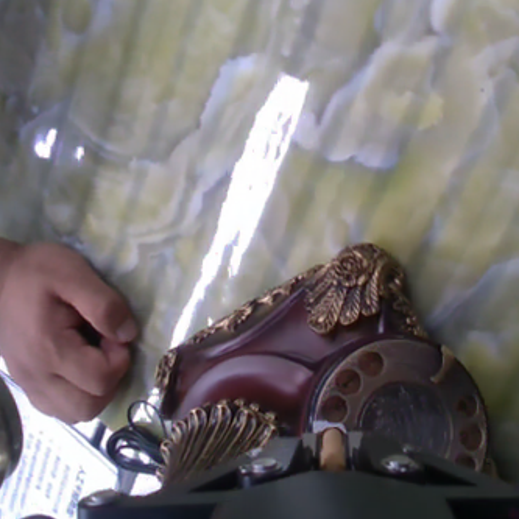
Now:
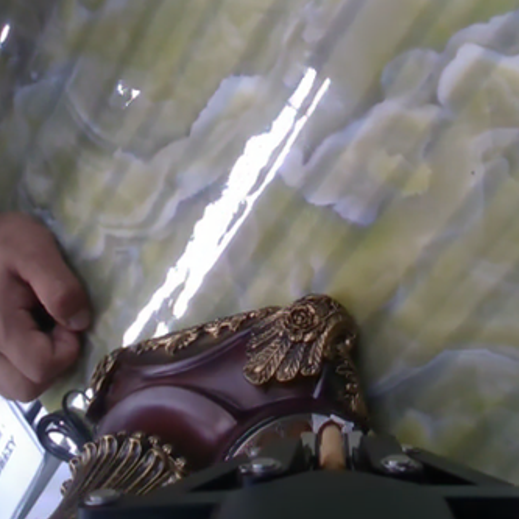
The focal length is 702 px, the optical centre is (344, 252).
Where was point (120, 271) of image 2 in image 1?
[159, 275]
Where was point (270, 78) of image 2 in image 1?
[267, 53]
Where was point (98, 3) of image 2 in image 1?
[85, 25]
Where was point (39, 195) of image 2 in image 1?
[63, 224]
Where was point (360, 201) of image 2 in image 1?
[380, 147]
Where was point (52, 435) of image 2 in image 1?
[123, 451]
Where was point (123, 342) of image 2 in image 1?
[173, 342]
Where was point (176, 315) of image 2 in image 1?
[223, 302]
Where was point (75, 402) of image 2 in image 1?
[138, 414]
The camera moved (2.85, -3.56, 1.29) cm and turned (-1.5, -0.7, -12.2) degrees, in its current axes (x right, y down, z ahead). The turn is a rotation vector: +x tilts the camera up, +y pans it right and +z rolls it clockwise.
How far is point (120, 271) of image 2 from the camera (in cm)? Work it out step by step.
Match in image 1: (159, 275)
Lens distortion: small
Without the rotation = (159, 275) rotated by (1.5, 0.7, 12.2) degrees = (169, 218)
Shift in y = 218 - 271 = -53 px
Pixels from centre = 218 - 252 = -34 px
Depth = (focal length * move down - pixels from centre * move ahead) / shift = (702 * (-3.56) - (-34) * 1.29) / (-53) = (-2499.12 - (-43.86)) / (-53) = -2455.26 / (-53) = 46.3 cm
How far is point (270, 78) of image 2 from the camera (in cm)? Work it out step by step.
Match in image 1: (267, 53)
Lens distortion: small
Without the rotation = (267, 53) rotated by (1.5, 0.7, 12.2) degrees = (321, 22)
Shift in y = 22 - 78 = -56 px
Pixels from centre = 22 - 252 = -230 px
Depth = (focal length * move down - pixels from centre * move ahead) / shift = (702 * (-3.56) - (-230) * 1.29) / (-56) = (-2499.12 - (-296.7)) / (-56) = -2202.42 / (-56) = 39.3 cm
